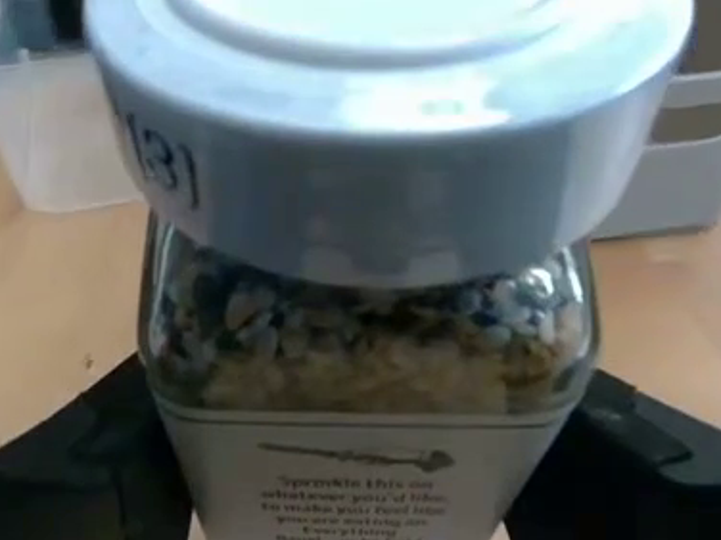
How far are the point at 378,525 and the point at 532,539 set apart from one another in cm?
2.0

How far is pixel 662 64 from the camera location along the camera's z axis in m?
0.04

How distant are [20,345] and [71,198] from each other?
3.47 inches

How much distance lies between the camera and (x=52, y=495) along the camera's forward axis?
4.2 centimetres

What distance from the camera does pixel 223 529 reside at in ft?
0.26

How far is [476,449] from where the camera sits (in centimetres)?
6.5

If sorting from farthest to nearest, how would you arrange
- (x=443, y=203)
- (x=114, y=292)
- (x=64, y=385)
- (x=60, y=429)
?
(x=114, y=292)
(x=64, y=385)
(x=60, y=429)
(x=443, y=203)

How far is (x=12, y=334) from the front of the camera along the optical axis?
0.23 meters

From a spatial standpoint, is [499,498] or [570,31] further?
[499,498]

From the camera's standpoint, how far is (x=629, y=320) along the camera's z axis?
0.871ft

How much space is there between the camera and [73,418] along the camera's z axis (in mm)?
65

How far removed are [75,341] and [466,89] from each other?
0.23 metres

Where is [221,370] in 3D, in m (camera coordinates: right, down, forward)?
(-0.013, 0.009, 0.057)

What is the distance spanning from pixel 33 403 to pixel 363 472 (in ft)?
0.62

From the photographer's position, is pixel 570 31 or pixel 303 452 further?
pixel 303 452

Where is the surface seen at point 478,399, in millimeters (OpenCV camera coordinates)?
(11, 12, 60)

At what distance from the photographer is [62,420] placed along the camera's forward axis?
2.54 inches

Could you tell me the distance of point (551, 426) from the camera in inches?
2.58

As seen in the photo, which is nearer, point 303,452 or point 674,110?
point 303,452

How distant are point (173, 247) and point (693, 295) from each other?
0.879 feet

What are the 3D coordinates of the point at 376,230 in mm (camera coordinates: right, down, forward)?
(1, -3, 44)

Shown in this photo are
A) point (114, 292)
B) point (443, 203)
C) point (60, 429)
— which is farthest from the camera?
point (114, 292)

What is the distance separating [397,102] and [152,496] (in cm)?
5.2
